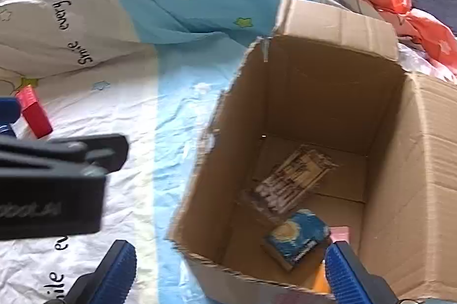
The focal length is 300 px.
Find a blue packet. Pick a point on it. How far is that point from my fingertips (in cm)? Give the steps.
Where the fingertips would meet: at (232, 250), depth ~ 12.9 cm
Blue packet: at (298, 239), depth ~ 30.4 cm
Forward = object depth - fingertip depth = 30.4 - 12.9 = 17.5 cm
Right of the fingertips ~ 7.0 cm
Down from the fingertips ~ 3.9 cm
Straight-line distance = sqrt(forward**2 + right**2 + down**2) = sqrt(17.5**2 + 7.0**2 + 3.9**2) = 19.2 cm
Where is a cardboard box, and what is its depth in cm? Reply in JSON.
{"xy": [440, 185], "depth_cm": 18.5}
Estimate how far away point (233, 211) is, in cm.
34.4
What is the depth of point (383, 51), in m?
0.282
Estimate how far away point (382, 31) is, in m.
0.301
